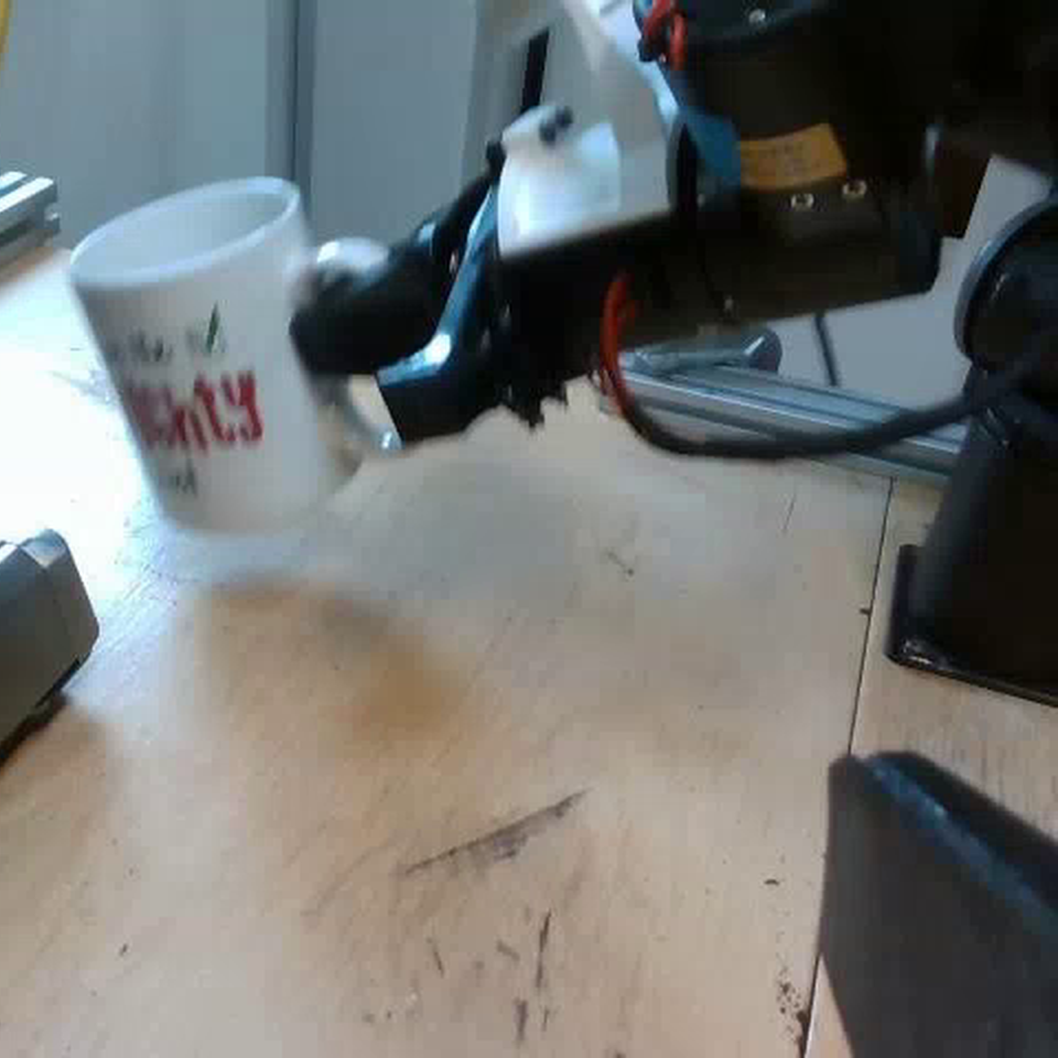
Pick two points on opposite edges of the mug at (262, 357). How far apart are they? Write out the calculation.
Actual size ≈ 12.1 cm
Endpoints: (198, 189), (319, 504)
Apparent size = √((319 − 198)² + (504 − 189)²) = 337 px
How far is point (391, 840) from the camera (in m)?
0.40
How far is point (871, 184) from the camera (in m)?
0.31
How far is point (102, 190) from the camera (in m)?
1.45
